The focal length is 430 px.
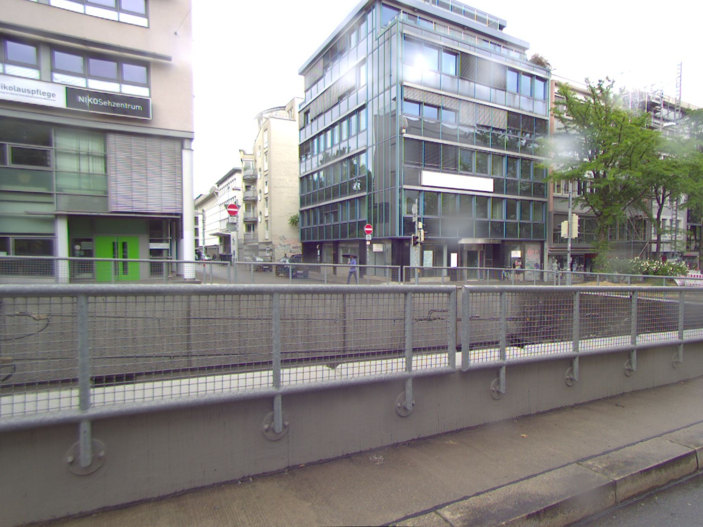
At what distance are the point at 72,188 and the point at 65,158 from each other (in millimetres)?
1264

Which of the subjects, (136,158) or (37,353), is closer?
(37,353)

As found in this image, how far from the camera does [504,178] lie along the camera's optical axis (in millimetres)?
32001

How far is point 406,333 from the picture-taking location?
1292 centimetres

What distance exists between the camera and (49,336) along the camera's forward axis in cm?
893

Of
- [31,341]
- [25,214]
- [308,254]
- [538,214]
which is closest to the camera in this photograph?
[31,341]

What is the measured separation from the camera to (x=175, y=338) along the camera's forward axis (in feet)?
32.7

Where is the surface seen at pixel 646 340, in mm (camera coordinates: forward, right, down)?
(4669, 3302, 828)

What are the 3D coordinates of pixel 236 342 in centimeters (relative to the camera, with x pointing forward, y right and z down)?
(1055, -275, 183)

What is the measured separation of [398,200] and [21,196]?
18.6 meters

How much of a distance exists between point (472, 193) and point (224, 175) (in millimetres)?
60709

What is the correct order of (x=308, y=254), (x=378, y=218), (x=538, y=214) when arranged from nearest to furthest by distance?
(x=378, y=218) < (x=538, y=214) < (x=308, y=254)

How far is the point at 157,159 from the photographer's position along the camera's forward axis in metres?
20.8

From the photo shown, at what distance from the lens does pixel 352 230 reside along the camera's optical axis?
26365 mm

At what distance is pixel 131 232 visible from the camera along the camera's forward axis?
21753mm

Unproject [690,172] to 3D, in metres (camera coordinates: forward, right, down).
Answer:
(33.25, 27.14, -6.98)

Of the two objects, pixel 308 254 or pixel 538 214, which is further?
pixel 308 254

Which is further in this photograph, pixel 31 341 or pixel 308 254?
pixel 308 254

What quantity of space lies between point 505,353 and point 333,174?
24.4m

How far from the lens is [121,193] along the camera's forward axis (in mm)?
20297

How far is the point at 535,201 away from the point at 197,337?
3143 cm

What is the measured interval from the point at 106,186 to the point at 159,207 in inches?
88.4

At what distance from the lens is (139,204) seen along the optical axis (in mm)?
20550
